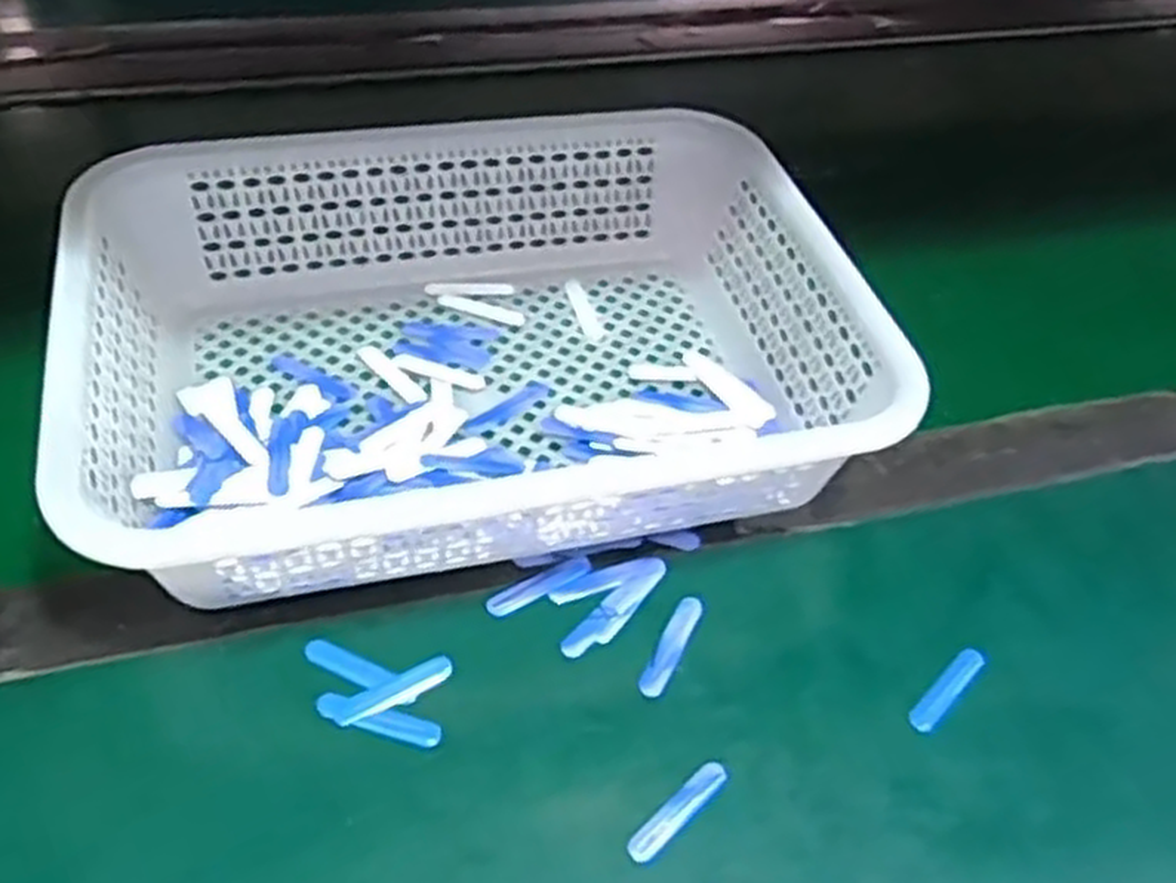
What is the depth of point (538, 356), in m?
0.47
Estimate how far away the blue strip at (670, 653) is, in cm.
44.8
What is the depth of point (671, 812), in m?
0.40
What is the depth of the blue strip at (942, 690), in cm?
44.5
